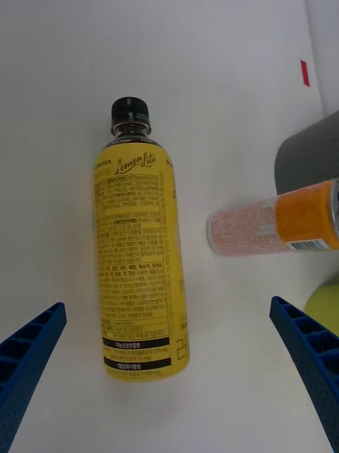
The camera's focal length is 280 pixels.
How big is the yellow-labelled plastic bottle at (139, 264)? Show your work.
True size ≈ 20.5 cm
Edge pixels: (128, 97), (148, 380)
Size in the image = √((148 − 128)² + (380 − 97)²) = 284 px
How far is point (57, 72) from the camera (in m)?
0.235
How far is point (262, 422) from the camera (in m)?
0.307
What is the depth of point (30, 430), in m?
0.189
